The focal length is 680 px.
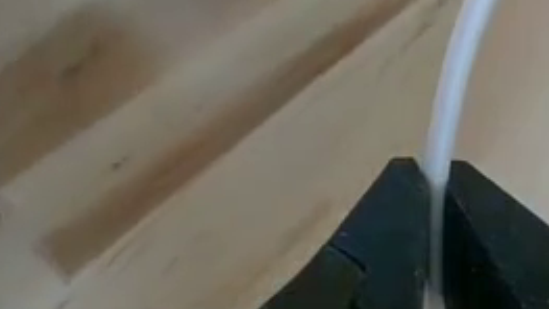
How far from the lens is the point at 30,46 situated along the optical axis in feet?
0.88

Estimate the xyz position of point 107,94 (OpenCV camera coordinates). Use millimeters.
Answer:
(-66, -25, 284)

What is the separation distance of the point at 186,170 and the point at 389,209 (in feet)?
0.74

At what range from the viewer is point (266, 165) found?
0.32m

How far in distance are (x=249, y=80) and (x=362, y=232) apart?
241mm

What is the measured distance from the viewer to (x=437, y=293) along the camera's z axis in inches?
3.74

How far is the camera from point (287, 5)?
12.69 inches

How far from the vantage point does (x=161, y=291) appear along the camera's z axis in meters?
0.30

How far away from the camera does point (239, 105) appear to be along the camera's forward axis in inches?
12.33

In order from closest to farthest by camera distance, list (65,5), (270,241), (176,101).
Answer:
(65,5)
(176,101)
(270,241)

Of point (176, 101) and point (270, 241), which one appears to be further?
point (270, 241)

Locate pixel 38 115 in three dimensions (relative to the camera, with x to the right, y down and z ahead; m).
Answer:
(-0.088, -0.016, 0.271)

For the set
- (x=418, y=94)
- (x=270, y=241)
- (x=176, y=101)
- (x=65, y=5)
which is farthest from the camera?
(x=418, y=94)

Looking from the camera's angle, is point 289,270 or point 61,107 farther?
point 289,270

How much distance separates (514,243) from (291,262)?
0.26 meters

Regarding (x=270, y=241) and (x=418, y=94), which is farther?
(x=418, y=94)

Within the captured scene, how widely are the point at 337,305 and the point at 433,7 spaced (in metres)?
0.33

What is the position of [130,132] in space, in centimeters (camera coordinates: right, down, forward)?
(-5.8, -1.0, 28.9)

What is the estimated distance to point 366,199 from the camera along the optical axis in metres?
0.09

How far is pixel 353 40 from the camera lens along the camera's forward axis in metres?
0.34

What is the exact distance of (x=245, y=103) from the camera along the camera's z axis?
0.32 m

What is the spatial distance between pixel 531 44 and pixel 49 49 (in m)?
0.21

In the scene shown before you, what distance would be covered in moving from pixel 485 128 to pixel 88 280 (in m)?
0.21
